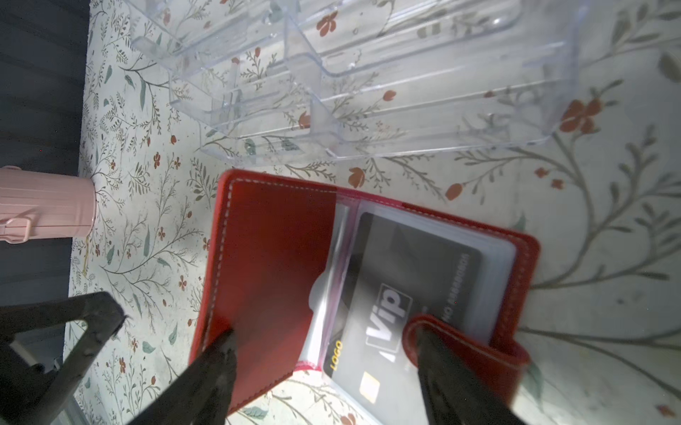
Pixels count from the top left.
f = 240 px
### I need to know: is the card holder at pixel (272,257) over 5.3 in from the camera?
Nope

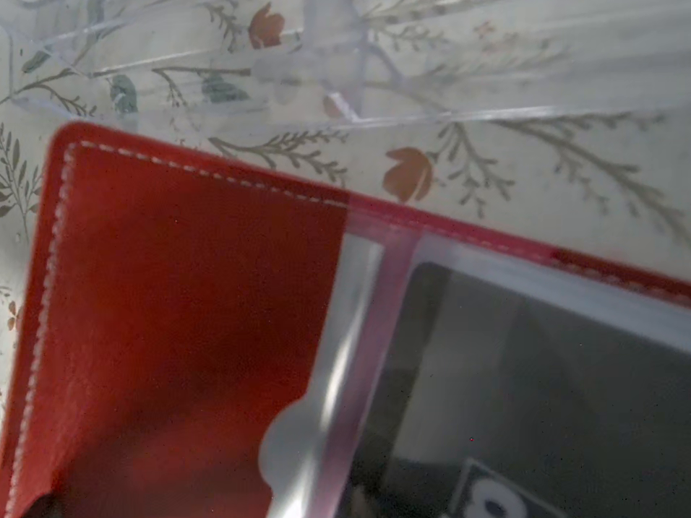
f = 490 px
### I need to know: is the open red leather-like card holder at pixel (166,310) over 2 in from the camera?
Yep

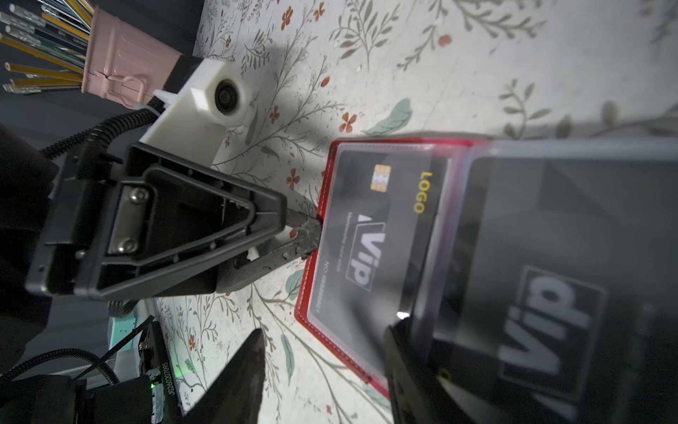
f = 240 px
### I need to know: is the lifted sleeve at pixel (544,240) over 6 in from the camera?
Nope

